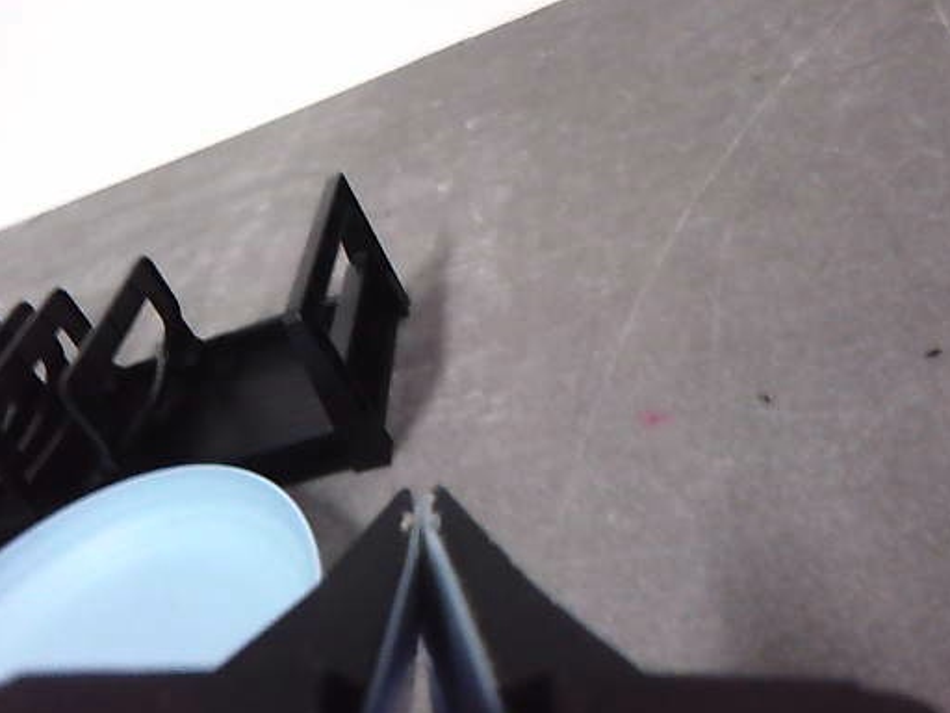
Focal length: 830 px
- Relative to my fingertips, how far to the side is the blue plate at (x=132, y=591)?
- left 11.1 centimeters
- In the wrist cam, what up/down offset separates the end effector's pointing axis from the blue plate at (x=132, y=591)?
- down 13.2 centimeters
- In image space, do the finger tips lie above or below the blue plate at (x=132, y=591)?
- above
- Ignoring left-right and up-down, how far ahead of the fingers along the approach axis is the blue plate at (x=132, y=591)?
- 15.3 centimeters
